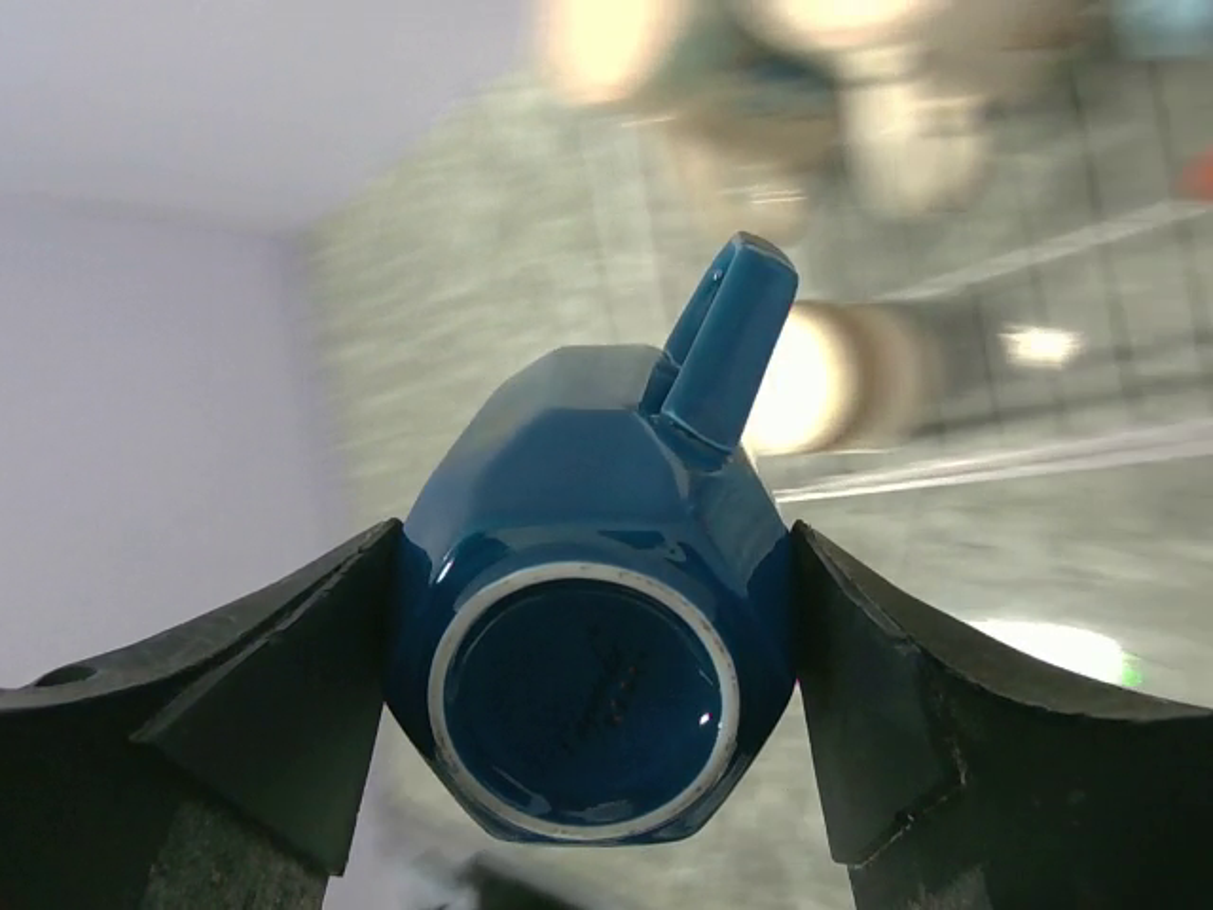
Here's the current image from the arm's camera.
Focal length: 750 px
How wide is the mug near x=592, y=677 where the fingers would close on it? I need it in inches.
2.6 inches
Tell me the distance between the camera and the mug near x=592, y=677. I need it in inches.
4.4 inches
